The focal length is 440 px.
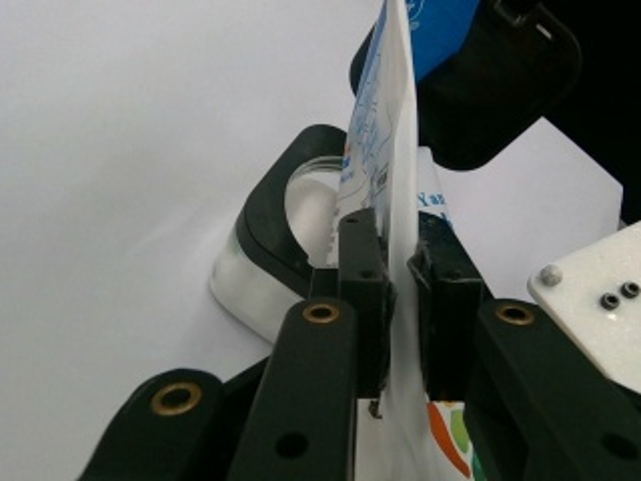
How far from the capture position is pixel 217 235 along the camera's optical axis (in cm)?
24.1

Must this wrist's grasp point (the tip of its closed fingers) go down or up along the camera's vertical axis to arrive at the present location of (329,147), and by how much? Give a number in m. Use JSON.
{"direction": "up", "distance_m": 0.042}

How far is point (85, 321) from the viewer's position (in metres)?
0.200

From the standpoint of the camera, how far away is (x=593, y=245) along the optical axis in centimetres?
11.7

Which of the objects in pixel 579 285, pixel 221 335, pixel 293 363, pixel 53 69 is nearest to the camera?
pixel 293 363

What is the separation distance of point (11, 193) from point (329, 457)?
8.80 inches

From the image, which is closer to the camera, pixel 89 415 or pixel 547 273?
pixel 547 273

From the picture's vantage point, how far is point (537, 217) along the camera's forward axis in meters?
0.360

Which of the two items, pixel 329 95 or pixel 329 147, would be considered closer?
pixel 329 147

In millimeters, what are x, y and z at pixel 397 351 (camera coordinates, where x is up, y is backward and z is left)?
(-23, -89, -16)

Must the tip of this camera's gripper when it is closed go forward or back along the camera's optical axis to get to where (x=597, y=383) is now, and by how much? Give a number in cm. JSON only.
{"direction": "back", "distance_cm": 5.7}

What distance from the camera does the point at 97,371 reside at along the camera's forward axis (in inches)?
7.61

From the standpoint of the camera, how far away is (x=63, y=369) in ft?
0.620

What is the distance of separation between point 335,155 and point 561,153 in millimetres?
330

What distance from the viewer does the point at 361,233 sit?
0.099 meters

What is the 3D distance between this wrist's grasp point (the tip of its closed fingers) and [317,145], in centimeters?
8.9

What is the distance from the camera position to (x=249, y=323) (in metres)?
0.217

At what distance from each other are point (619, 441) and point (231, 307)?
186mm

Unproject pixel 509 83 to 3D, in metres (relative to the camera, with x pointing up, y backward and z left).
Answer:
(0.060, -0.161, -0.072)

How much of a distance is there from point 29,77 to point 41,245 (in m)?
0.098

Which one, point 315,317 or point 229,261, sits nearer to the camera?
point 315,317

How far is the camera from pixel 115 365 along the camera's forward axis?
0.197 meters

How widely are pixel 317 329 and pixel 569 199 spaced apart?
40.0 cm

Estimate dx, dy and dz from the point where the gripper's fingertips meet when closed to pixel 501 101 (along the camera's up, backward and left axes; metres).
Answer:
(0.057, -0.056, -0.055)

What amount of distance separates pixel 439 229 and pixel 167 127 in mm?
206

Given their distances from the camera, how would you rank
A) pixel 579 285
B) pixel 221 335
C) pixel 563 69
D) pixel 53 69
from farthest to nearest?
pixel 53 69 → pixel 221 335 → pixel 563 69 → pixel 579 285

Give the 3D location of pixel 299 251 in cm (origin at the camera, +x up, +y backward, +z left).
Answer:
(-0.4, -16.2, 0.7)
